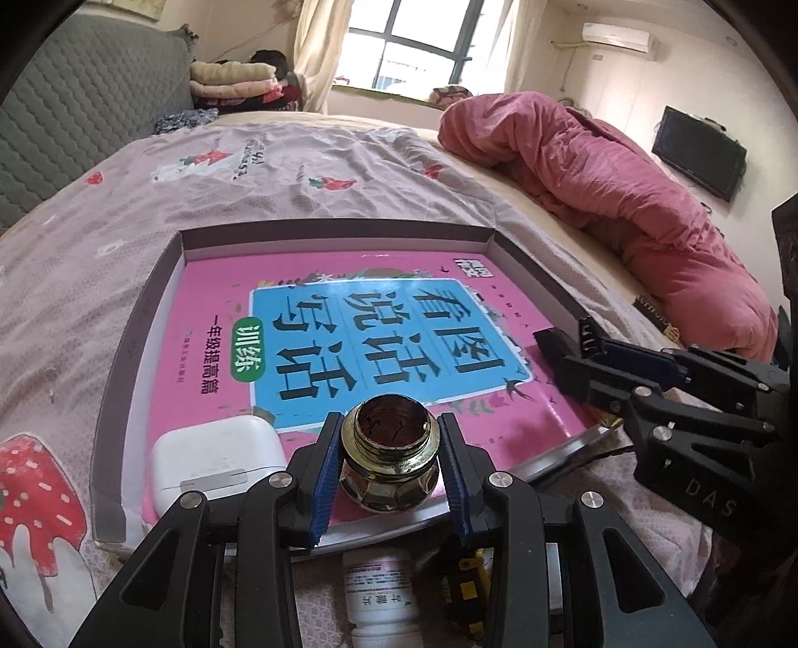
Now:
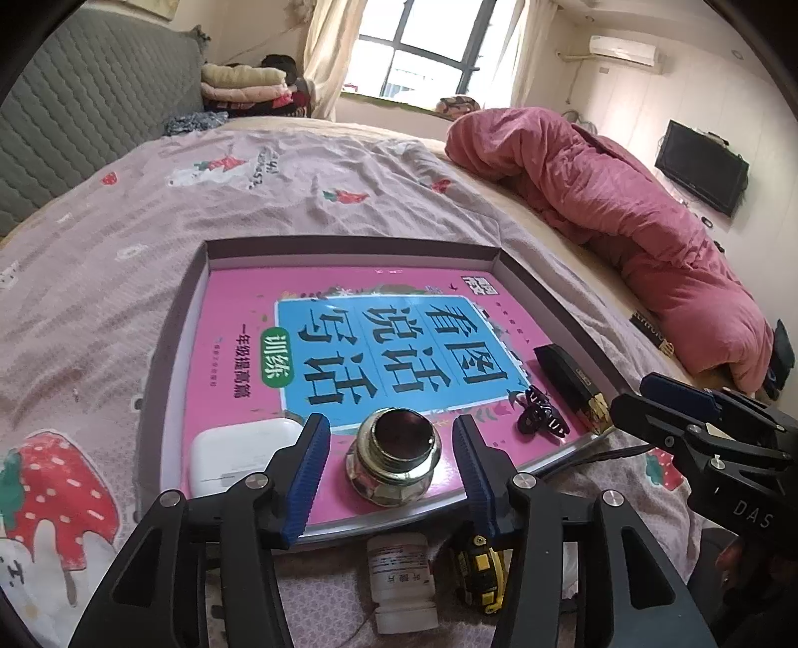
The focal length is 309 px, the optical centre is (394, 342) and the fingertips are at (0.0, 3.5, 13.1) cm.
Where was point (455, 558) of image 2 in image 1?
[439, 582]
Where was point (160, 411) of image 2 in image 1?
[122, 411]
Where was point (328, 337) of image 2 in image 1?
[305, 325]
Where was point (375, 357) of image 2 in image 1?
[356, 345]
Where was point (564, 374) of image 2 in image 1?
[567, 360]
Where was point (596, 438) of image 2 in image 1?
[605, 432]
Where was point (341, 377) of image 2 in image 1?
[317, 368]
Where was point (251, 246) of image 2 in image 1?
[228, 234]
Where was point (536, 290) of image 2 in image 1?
[535, 272]
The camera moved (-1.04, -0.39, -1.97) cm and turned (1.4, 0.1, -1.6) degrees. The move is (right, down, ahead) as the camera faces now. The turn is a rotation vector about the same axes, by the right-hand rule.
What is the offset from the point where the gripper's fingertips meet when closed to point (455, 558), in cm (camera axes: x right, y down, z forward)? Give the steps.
Same point in image 1: (439, 582)
Lens distortion: too large to triangulate
Estimated depth ≈ 10.8 cm
Right of the camera ≈ 2.7 cm
Down from the camera ≈ 9.4 cm
Offset = (right, down, depth) − fingertips = (2.7, 9.4, 10.8) − (0.0, 3.5, 13.1) = (2.7, 5.9, -2.3) cm
Between the fingers? no
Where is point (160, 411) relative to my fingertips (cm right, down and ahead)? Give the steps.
Same point in image 1: (122, 411)
Lens distortion: too large to triangulate
Estimated depth ≈ 11.5 cm
Right of the camera ≈ -11.3 cm
Down from the camera ≈ 3.4 cm
Offset = (right, down, depth) − fingertips = (-11.3, 3.4, 11.5) − (0.0, 3.5, 13.1) = (-11.3, -0.1, -1.6) cm
Between the fingers? no
